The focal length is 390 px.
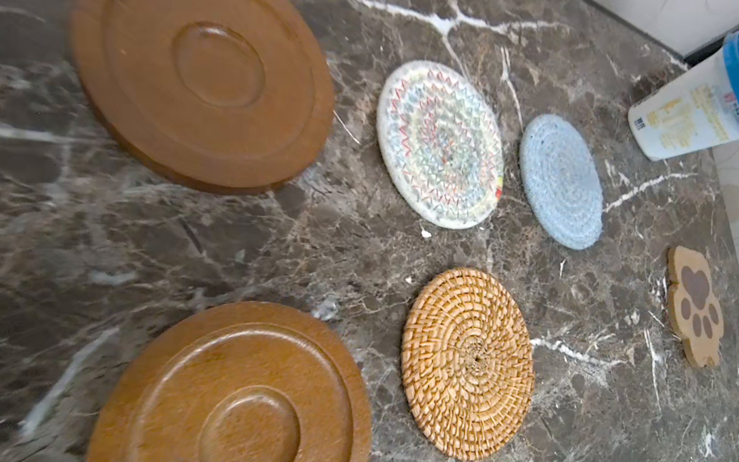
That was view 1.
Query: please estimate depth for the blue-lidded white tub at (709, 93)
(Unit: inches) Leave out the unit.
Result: 13.7
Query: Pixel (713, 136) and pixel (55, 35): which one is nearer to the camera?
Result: pixel (55, 35)
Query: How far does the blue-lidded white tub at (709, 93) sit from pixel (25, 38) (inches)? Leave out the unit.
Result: 18.8
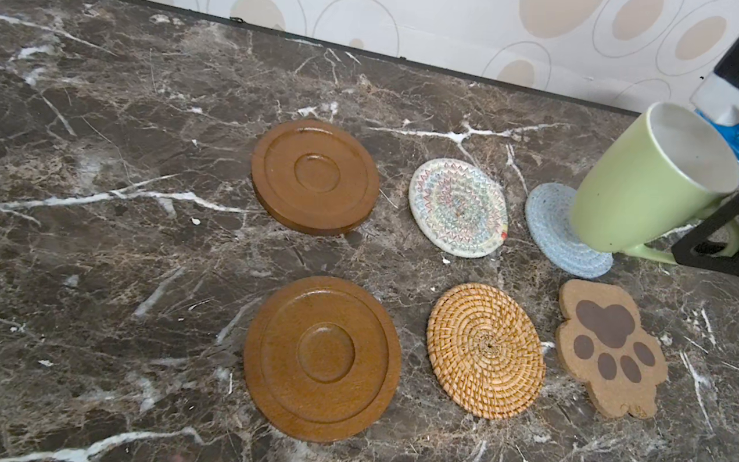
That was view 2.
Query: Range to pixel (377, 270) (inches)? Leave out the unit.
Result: 12.9
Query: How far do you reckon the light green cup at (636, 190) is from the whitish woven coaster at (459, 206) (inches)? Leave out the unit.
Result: 5.7
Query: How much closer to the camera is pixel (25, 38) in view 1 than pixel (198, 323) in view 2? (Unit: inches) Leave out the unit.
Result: 4.2
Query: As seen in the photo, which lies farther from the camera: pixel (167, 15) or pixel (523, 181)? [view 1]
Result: pixel (523, 181)
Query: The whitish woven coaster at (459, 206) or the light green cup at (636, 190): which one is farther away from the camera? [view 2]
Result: whitish woven coaster
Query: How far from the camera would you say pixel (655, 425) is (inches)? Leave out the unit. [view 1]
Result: 12.6
